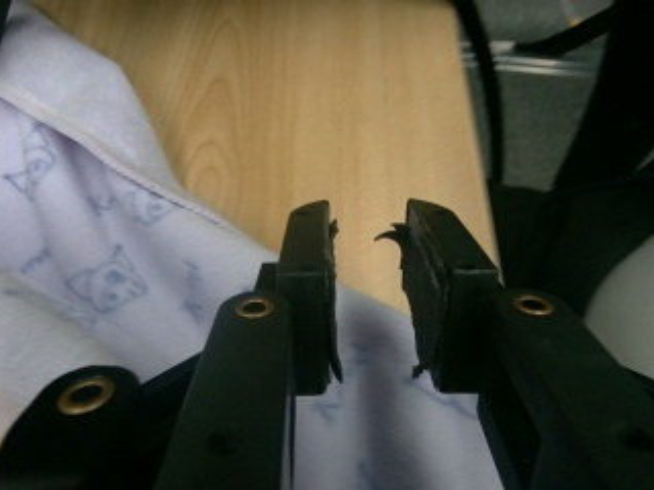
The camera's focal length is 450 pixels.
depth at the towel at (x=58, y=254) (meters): 0.167
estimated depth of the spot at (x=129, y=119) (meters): 0.185
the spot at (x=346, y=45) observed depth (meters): 0.223
